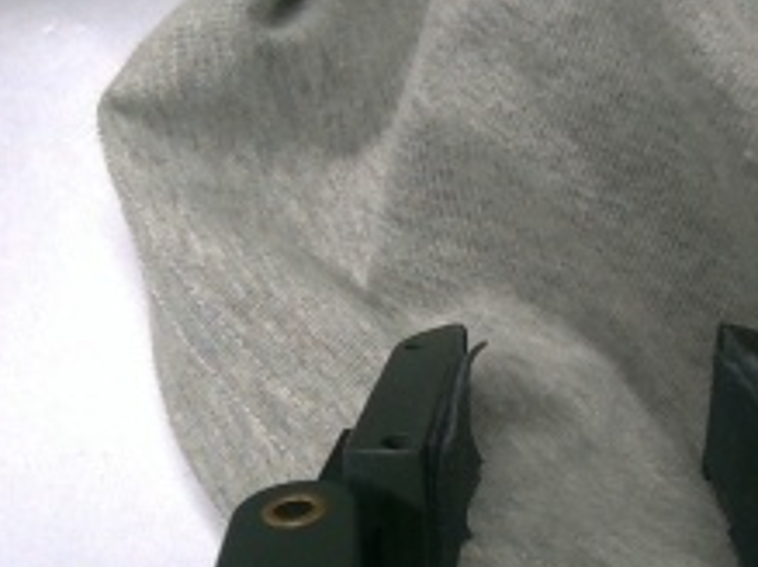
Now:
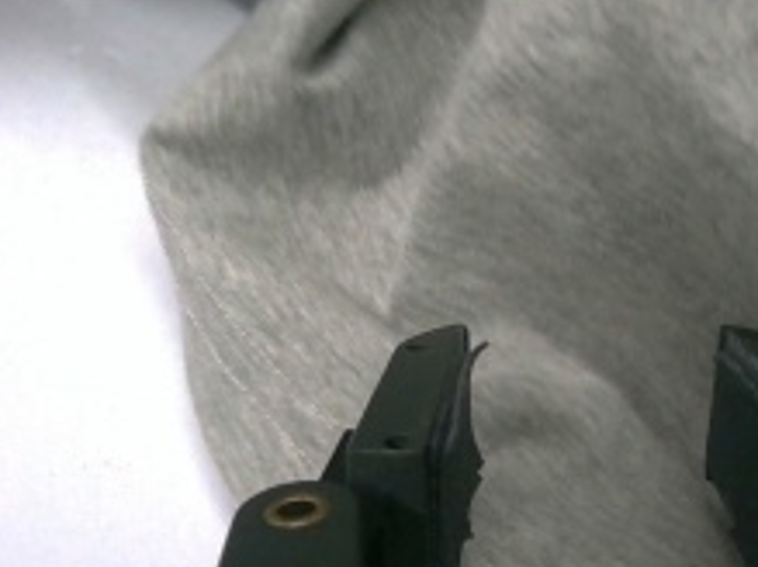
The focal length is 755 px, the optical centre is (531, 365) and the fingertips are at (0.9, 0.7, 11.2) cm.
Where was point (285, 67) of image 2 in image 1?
[244, 18]
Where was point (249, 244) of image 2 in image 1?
[216, 215]
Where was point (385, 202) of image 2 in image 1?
[364, 170]
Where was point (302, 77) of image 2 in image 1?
[264, 29]
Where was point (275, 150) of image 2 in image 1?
[241, 113]
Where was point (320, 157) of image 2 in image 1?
[290, 120]
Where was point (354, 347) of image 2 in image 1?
[329, 326]
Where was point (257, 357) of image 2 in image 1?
[225, 337]
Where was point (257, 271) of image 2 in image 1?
[224, 243]
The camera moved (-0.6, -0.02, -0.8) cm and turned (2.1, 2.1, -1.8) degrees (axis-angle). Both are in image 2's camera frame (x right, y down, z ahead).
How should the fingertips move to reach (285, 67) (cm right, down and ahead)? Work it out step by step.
Match in image 1: (244, 18)
Lens distortion: small
Corrected for the turn = (244, 18) rotated by (-2.1, -2.1, 1.8) degrees = (228, 37)
Disparity in x = 228 - 285 = -57 px
Pixels from centre = 228 - 531 = -303 px
Depth = (focal length * move right - pixels from centre * move ahead) / disparity = (755 * (-0.6) - (-303) * (-0.8)) / (-57) = (-453 - 242.4) / (-57) = -695.4 / (-57) = 12.2 cm
Right of the camera = (x - centre x) * depth / focal length = (285 - 531) * 12.2 / 755 = -4.0 cm
Down from the camera = (y - centre y) * depth / focal length = (67 - 365) * 12.2 / 755 = -4.8 cm
Offset = (right, down, depth) - fingertips = (-4.0, -4.8, 12.2) - (0.9, 0.7, 11.2) = (-4.9, -5.5, 1.0) cm
If I closed now, would that point be between the fingertips? no
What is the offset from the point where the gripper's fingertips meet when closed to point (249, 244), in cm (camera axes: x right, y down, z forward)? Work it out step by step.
Match in image 1: (216, 215)
Lens distortion: small
Corrected for the turn = (216, 215) rotated by (-2.1, -2.1, 1.8) degrees = (190, 231)
Disparity in x = 190 - 249 = -59 px
Pixels from centre = 190 - 531 = -341 px
Depth = (focal length * move right - pixels from centre * move ahead) / disparity = (755 * (-0.6) - (-341) * (-0.8)) / (-59) = (-453 - 272.8) / (-59) = -725.8 / (-59) = 12.3 cm
Right of the camera = (x - centre x) * depth / focal length = (249 - 531) * 12.3 / 755 = -4.6 cm
Down from the camera = (y - centre y) * depth / focal length = (244 - 365) * 12.3 / 755 = -2.0 cm
Offset = (right, down, depth) - fingertips = (-4.6, -2.0, 12.3) - (0.9, 0.7, 11.2) = (-5.5, -2.7, 1.1) cm
If I closed now, would that point be between the fingertips? no
